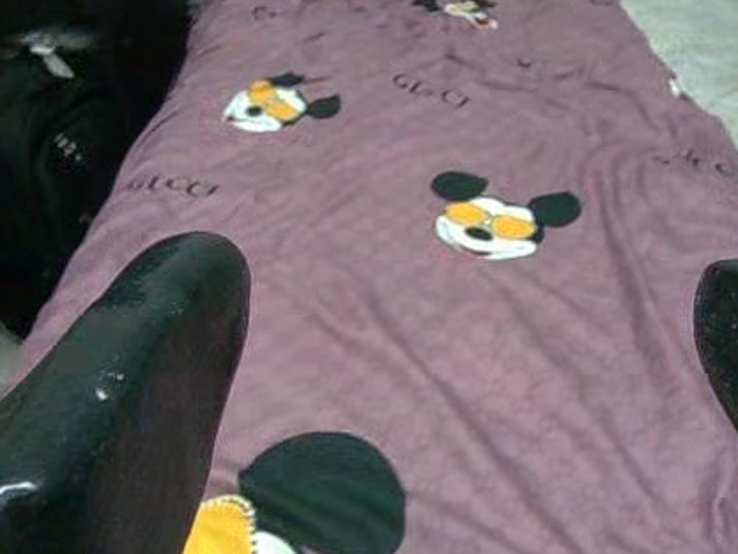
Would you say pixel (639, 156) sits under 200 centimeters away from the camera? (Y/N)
Y
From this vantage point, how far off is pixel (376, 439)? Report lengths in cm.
47 centimeters
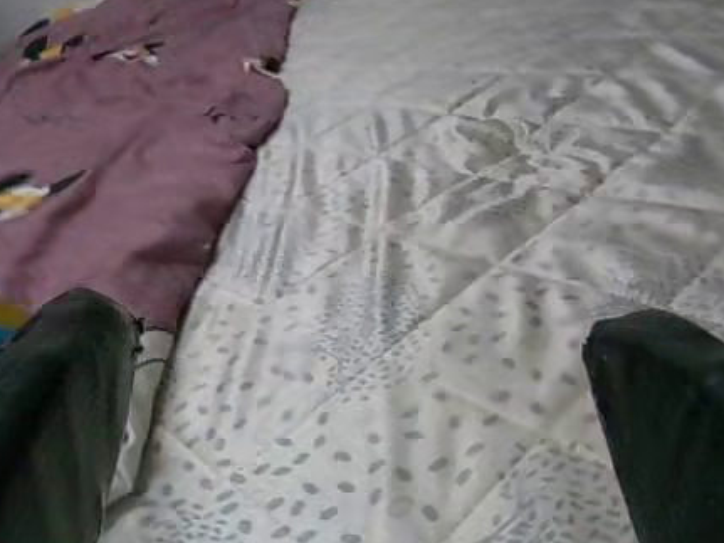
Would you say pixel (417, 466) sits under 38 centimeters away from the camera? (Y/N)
Y
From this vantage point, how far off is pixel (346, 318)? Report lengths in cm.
40 centimeters
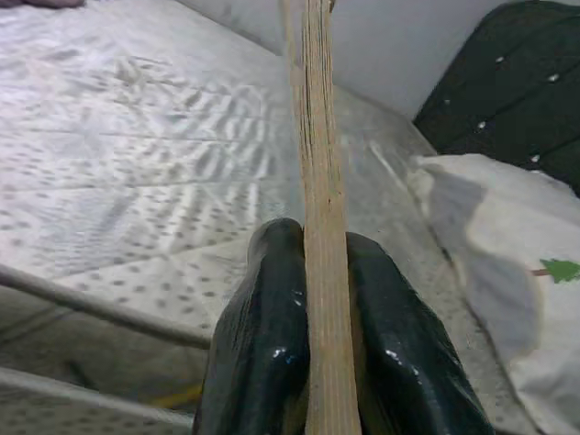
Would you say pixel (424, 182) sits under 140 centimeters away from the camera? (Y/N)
Y
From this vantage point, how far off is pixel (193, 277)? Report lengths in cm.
34 centimeters
